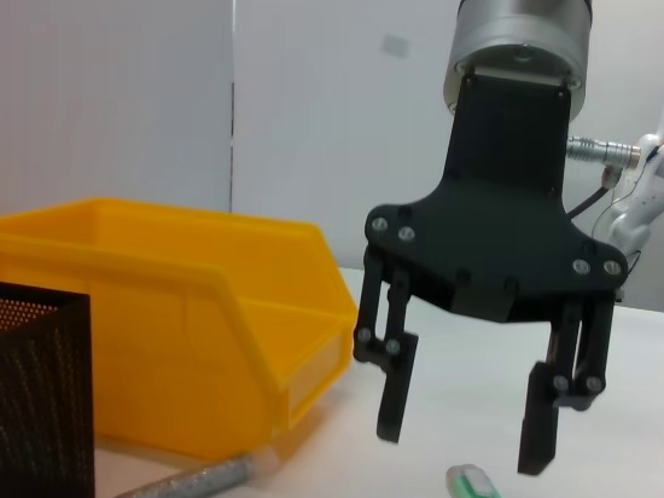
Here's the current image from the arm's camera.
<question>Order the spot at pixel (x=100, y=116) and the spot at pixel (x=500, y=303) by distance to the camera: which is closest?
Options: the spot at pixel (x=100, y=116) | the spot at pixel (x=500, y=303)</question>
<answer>the spot at pixel (x=500, y=303)</answer>
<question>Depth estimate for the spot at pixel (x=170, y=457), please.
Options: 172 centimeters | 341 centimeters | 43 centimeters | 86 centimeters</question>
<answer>43 centimeters</answer>
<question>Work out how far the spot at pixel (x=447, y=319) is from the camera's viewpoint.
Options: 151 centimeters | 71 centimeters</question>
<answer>71 centimeters</answer>
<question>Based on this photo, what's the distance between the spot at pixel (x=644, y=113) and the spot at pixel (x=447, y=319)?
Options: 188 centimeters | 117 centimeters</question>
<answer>188 centimeters</answer>
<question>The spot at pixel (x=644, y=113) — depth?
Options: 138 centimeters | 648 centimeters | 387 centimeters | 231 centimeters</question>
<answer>231 centimeters</answer>
